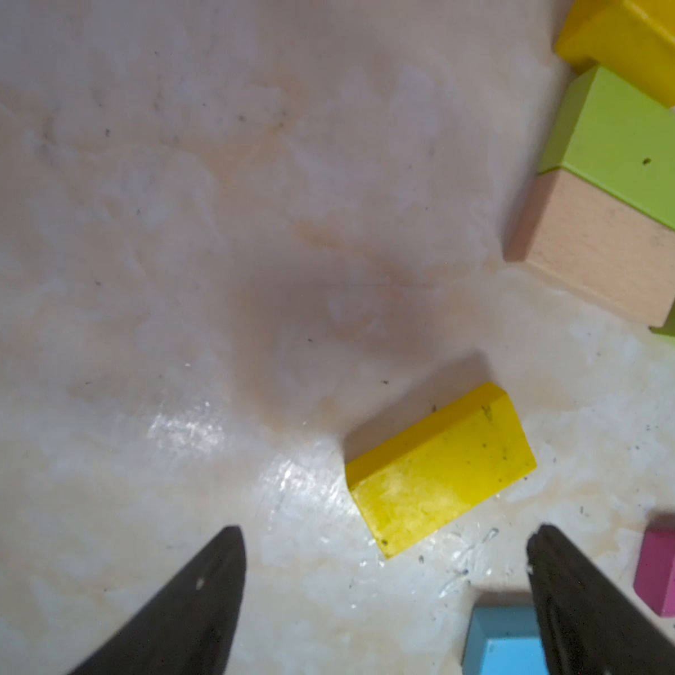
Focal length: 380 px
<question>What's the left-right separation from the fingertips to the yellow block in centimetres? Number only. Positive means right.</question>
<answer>1.7</answer>
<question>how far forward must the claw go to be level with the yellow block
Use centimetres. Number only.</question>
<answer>3.1</answer>
